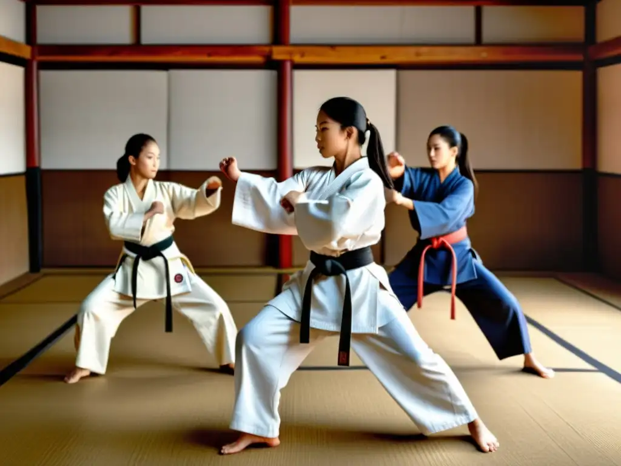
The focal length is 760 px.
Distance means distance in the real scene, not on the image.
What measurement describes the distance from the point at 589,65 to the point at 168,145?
3751 millimetres

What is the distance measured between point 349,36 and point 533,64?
1639 millimetres

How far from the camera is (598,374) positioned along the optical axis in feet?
11.5

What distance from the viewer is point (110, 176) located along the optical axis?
677cm

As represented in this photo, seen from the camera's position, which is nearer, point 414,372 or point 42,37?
point 414,372

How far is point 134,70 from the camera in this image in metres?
6.67

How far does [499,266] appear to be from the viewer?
6828mm

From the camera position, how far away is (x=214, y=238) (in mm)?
6895

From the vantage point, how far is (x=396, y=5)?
662 cm

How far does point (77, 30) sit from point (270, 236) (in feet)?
8.12

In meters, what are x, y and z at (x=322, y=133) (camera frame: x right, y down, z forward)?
(0.04, -0.34, 2.59)

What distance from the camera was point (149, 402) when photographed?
3156 mm

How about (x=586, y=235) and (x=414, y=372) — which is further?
(x=586, y=235)

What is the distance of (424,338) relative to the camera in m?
4.30

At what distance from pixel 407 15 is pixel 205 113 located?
77.7 inches

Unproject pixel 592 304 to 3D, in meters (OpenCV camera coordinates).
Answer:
(1.93, 0.49, 5.19)

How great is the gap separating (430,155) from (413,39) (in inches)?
128

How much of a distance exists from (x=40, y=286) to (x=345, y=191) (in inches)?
160

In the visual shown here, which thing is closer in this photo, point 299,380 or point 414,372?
point 414,372

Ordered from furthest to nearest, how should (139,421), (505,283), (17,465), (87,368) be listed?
(505,283), (87,368), (139,421), (17,465)

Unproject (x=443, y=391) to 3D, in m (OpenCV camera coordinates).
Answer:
(0.46, 0.55, 2.61)

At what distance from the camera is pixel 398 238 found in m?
6.84

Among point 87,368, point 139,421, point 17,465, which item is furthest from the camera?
point 87,368
